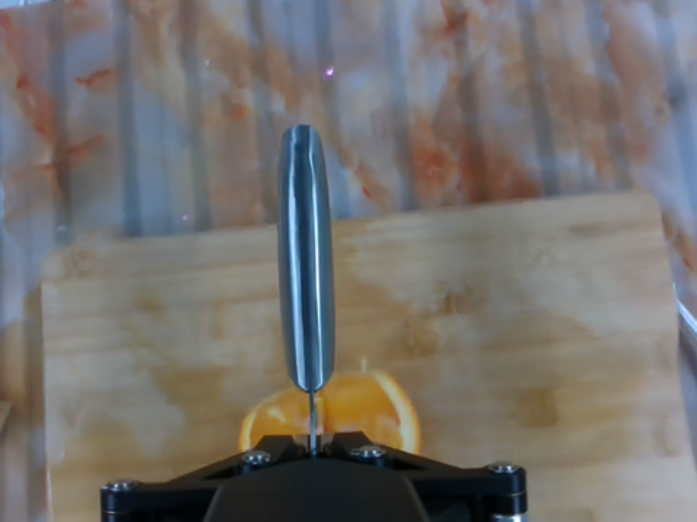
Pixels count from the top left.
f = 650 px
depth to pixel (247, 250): 35.1 centimeters.
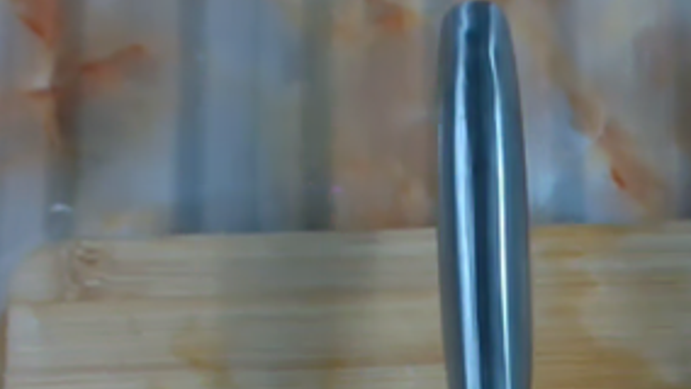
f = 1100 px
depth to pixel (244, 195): 35.1 centimeters.
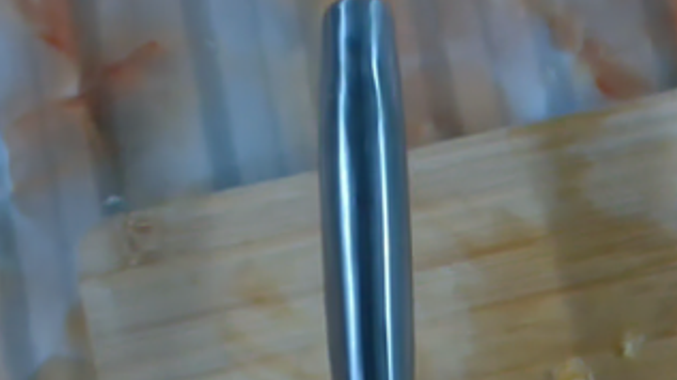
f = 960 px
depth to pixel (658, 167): 30.8 centimeters.
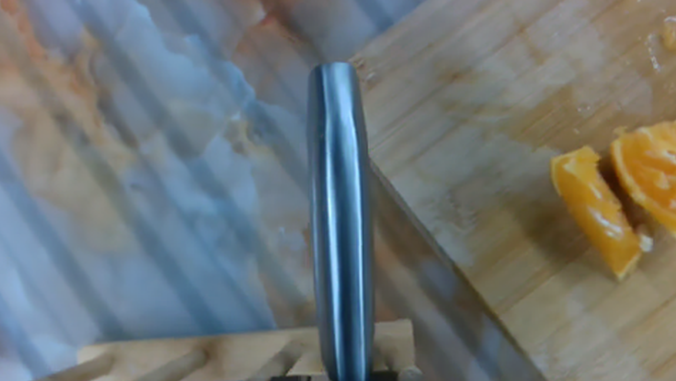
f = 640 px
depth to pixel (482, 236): 29.4 centimeters.
